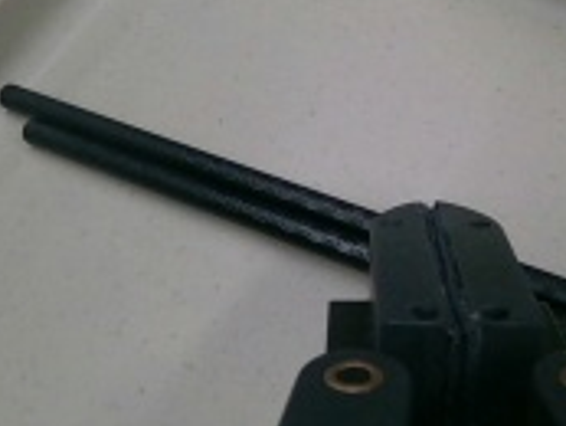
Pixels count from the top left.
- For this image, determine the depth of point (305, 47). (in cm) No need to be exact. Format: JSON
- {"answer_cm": 13}
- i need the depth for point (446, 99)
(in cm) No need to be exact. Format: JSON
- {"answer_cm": 13}
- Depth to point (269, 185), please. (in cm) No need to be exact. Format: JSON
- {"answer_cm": 12}
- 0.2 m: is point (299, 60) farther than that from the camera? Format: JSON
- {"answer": false}
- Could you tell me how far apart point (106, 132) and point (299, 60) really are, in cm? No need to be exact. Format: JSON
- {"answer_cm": 4}
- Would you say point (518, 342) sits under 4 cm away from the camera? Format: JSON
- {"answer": false}
